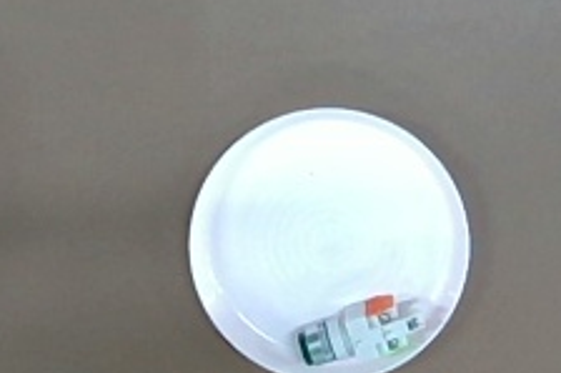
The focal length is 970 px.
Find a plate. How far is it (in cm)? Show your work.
Location: (329, 209)
Edge pixels: (191, 245), (469, 245)
Size in the image = 469 − 191 = 278 px
Real size ≈ 18.4 cm
Distance from the camera = focal length × real size / size in the image = 970 × 18.4 / 278 = 64.2 cm
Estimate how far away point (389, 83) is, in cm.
64.2
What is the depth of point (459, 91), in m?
0.641
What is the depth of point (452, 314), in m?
0.660
